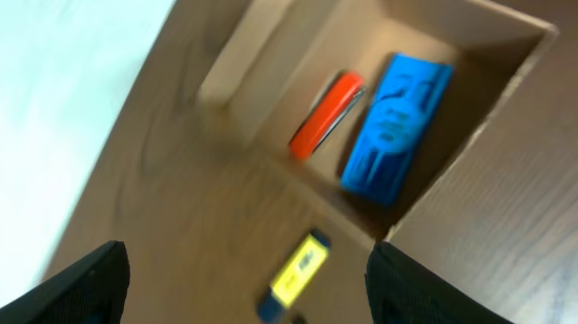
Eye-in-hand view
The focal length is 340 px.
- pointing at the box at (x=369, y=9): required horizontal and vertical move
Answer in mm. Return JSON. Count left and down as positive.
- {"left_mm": -117, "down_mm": -42}
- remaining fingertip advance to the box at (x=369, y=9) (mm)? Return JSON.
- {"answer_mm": 266}
